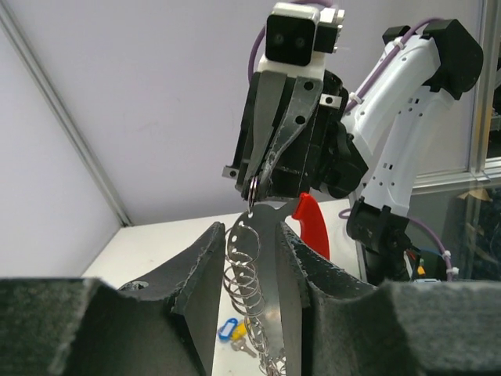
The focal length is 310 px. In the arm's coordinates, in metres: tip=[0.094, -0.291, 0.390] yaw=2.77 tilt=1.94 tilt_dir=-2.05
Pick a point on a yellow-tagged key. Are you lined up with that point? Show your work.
Yellow-tagged key: at (239, 332)
Where the gripper would land if lowered straight down: below the picture
Gap right in the picture ≈ -0.131 m
Gap up in the picture ≈ 0.225 m
Picture right, in the arm's axes = (cos(yaw), sin(yaw)) = (cos(2.77), sin(2.77)) = (-0.932, 0.363)
Picture up, in the arm's axes = (-sin(yaw), cos(yaw)) = (-0.363, -0.932)
Move = gap right * picture right + gap up * picture up = -0.131 * (-0.932, 0.363) + 0.225 * (-0.363, -0.932) = (0.040, -0.257) m
Target = tip + move = (0.094, -0.291) + (0.040, -0.257) = (0.134, -0.548) m
Distance to move = sqrt(0.040^2 + (-0.257)^2) = 0.260 m
Lined up (within 0.02 m)? 0.260 >= 0.02, so no
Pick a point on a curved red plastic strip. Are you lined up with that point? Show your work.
Curved red plastic strip: at (308, 213)
Where the gripper would land if lowered straight down: below the picture
Gap right in the picture ≈ 0.030 m
Gap up in the picture ≈ 0.062 m
Picture right, in the arm's axes = (cos(yaw), sin(yaw)) = (cos(2.77), sin(2.77)) = (-0.932, 0.363)
Picture up, in the arm's axes = (-sin(yaw), cos(yaw)) = (-0.363, -0.932)
Move = gap right * picture right + gap up * picture up = 0.030 * (-0.932, 0.363) + 0.062 * (-0.363, -0.932) = (-0.050, -0.047) m
Target = tip + move = (0.094, -0.291) + (-0.050, -0.047) = (0.044, -0.338) m
Distance to move = sqrt((-0.050)^2 + (-0.047)^2) = 0.069 m
Lined up (within 0.02 m)? 0.069 >= 0.02, so no
